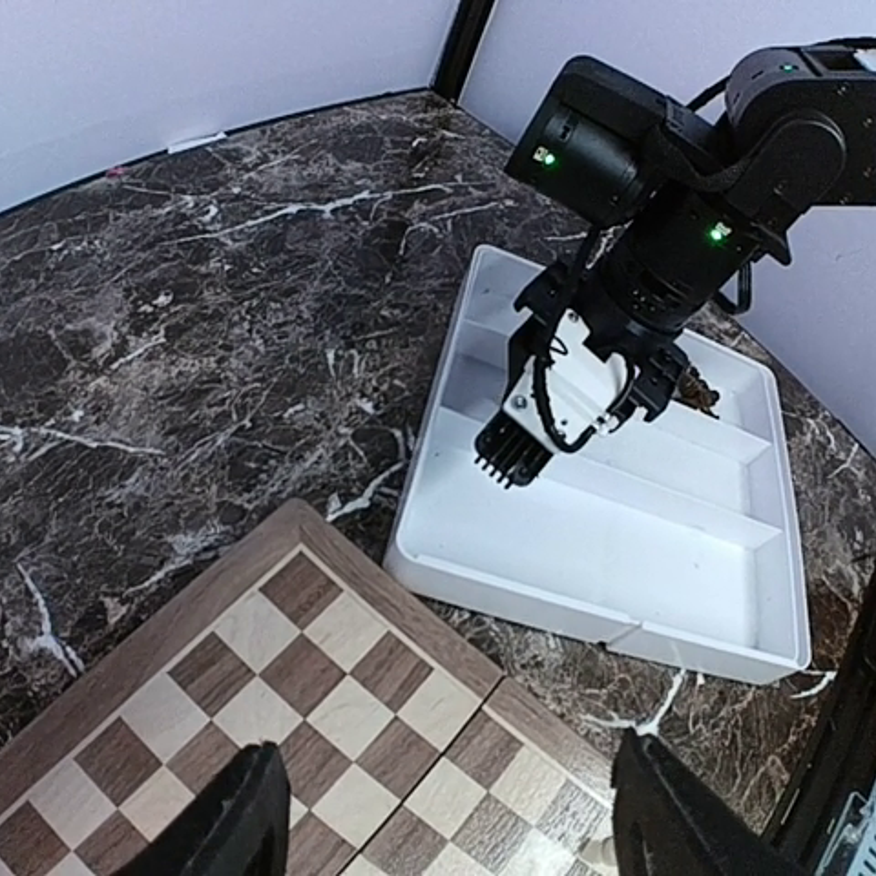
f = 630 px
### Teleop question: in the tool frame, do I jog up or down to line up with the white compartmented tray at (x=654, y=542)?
Down.

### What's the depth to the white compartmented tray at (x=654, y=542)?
40 centimetres.

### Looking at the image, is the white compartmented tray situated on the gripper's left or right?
Right.

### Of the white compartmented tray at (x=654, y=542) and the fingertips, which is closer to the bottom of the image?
The fingertips.

